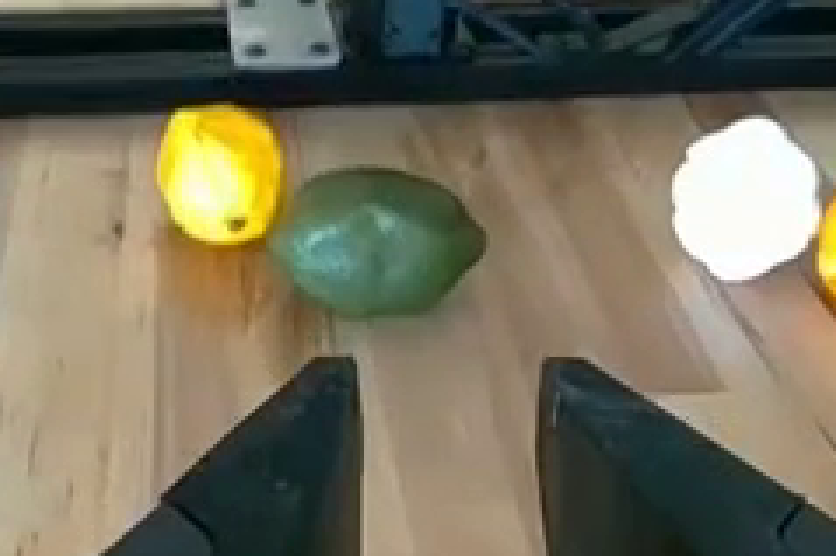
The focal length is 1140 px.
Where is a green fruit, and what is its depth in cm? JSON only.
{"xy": [376, 239], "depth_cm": 39.2}
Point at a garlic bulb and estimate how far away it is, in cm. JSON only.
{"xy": [743, 190], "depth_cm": 42.2}
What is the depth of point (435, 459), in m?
0.360
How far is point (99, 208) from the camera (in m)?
0.465
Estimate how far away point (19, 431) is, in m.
0.364
